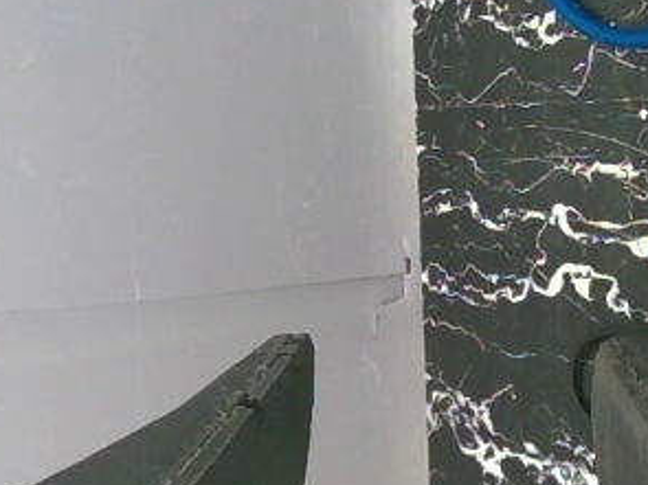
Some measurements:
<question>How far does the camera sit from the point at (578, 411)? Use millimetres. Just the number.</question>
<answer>621</answer>
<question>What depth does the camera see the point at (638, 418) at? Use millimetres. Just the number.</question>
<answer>104</answer>
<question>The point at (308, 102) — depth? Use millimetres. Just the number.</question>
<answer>759</answer>
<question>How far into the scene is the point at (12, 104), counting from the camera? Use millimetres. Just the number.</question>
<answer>663</answer>
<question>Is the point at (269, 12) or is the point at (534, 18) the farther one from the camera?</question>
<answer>point at (269, 12)</answer>
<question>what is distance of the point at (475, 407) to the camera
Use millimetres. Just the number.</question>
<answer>731</answer>
